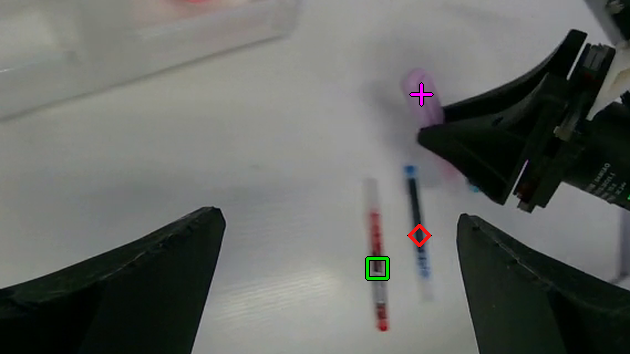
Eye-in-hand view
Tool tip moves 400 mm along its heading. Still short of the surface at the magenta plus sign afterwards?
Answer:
no
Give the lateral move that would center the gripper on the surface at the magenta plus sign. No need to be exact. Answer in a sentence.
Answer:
The left-right offset of the surface at the magenta plus sign with respect to the end effector is 54 mm right.
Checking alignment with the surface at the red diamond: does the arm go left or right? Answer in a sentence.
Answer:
In the photo, the surface at the red diamond is found to the right of the gripper.
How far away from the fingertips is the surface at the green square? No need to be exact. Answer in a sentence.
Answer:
The surface at the green square lies roughly 253 mm from the fingertips.
